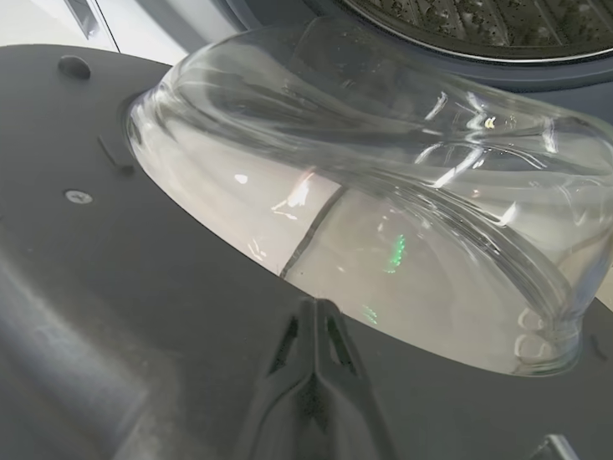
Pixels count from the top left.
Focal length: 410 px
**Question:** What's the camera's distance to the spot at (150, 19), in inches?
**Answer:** Approximately 12.2 in.

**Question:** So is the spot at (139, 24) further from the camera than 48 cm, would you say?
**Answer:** No.

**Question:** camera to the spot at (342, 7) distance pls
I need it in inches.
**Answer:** I'd say 14.3 in.

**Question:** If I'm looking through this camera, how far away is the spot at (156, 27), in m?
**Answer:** 0.318 m or so.

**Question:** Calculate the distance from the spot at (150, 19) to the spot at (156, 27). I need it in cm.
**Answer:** About 0.9 cm, straight-line.

